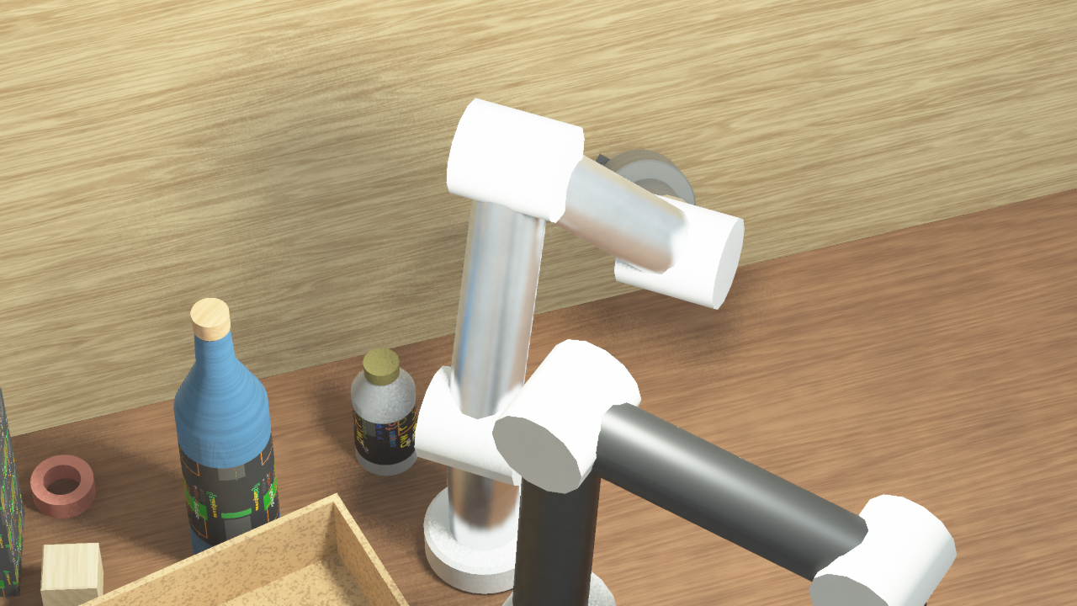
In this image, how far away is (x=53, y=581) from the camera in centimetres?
325.9

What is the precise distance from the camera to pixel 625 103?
12.052ft

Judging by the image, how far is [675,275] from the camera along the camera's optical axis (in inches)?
125.92

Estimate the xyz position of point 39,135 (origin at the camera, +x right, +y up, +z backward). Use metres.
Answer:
(-0.437, 0.146, -3.483)

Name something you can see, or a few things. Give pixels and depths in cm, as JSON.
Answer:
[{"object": "bottle", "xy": [384, 414], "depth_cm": 331.6}]

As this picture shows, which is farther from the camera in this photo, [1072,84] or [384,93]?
[1072,84]

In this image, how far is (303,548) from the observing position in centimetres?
329.7

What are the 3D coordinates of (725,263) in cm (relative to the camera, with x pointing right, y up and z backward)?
(15.1, 3.2, -321.0)

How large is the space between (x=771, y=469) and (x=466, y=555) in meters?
0.28

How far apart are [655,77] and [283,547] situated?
0.64 m

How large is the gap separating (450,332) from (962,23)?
0.58 m

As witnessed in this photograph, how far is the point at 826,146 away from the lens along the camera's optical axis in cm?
380.4

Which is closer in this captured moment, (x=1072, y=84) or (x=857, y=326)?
(x=857, y=326)

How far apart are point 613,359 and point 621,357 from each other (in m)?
0.54

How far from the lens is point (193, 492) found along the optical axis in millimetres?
3243

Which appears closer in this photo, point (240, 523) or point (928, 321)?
point (240, 523)

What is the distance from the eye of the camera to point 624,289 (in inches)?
152.77

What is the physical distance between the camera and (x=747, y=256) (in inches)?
153.37
